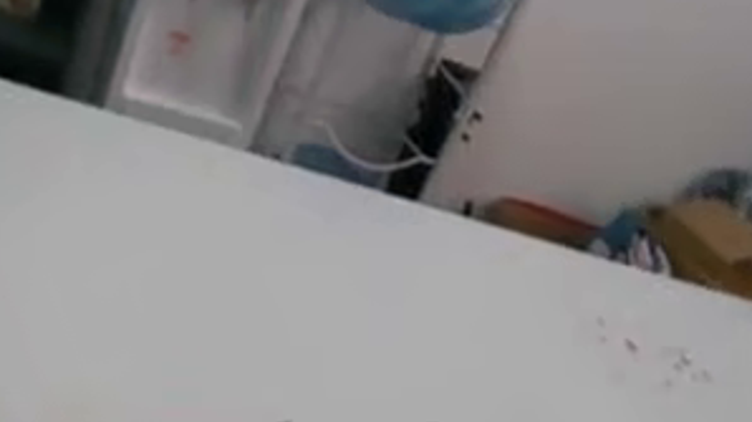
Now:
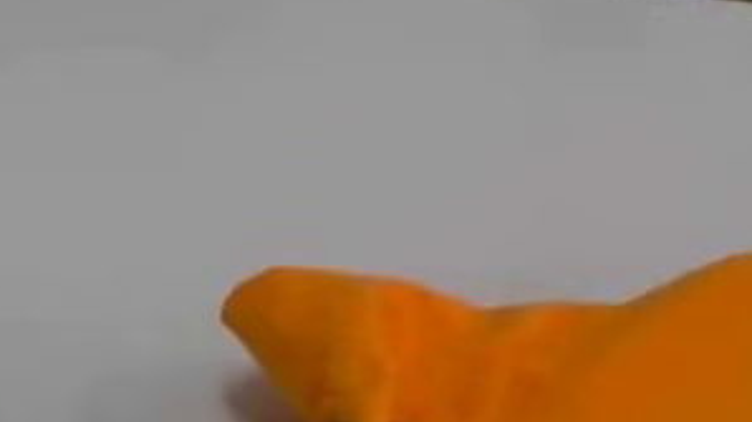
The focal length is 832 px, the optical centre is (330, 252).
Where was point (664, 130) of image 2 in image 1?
[83, 259]
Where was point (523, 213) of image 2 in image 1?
out of view
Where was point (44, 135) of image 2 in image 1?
out of view
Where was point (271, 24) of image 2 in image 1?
out of view
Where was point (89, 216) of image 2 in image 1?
out of view
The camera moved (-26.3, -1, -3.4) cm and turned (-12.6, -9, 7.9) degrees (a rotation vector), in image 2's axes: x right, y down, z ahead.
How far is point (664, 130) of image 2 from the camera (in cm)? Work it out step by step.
Match in image 1: (83, 259)
Lens distortion: small
Without the rotation = (83, 259) rotated by (12.6, 9, -7.9) degrees = (208, 101)
Shift in x = 208 - 664 = -456 px
Pixels from centre = 208 - 330 = -122 px
Depth = (focal length * move right - pixels from centre * move ahead) / shift = (832 * (-26.3) - (-122) * (-3.4)) / (-456) = (-21881.6 - 414.8) / (-456) = -22296.4 / (-456) = 48.9 cm
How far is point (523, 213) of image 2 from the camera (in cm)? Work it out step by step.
Match in image 1: out of view, so can't triangulate
Estimated depth ~ 39.5 cm
